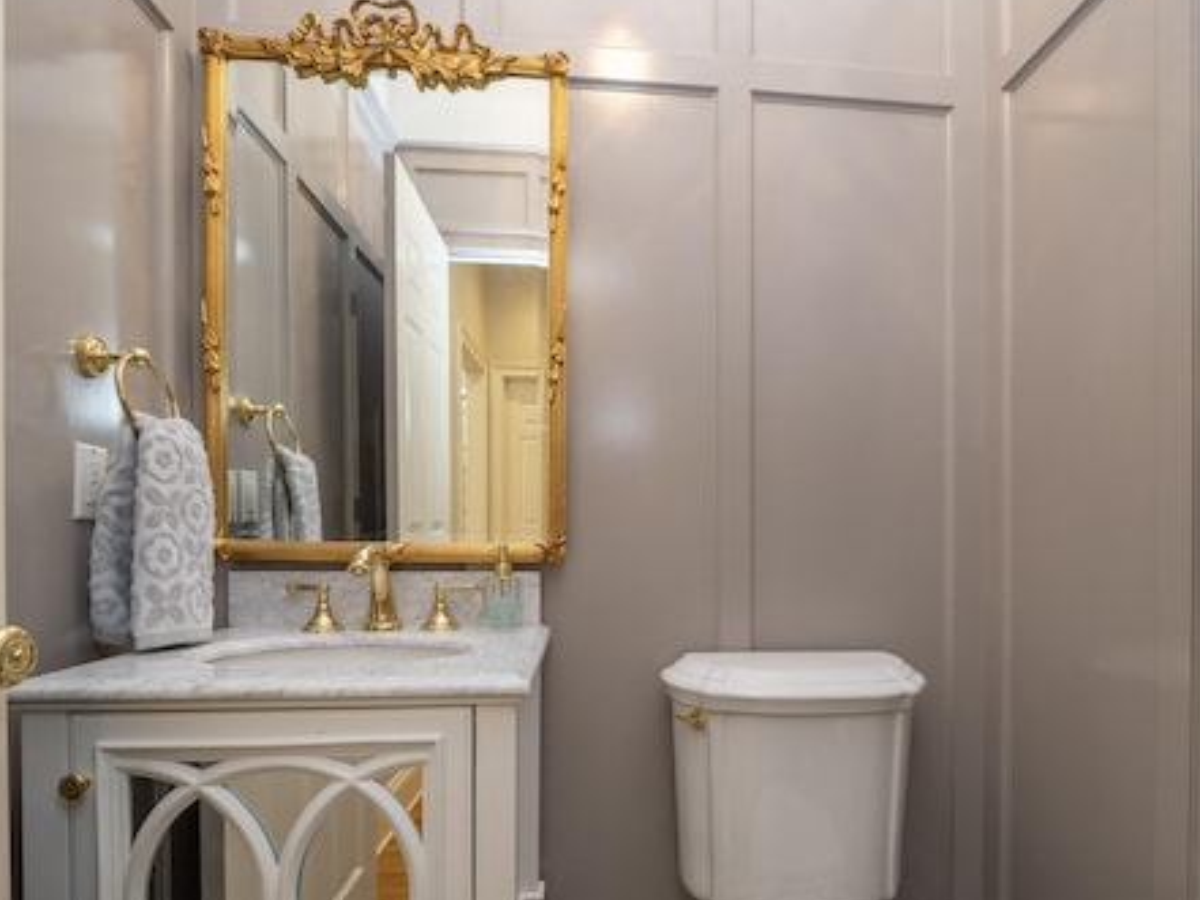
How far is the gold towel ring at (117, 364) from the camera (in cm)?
120.4
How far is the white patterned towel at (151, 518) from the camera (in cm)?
120.3
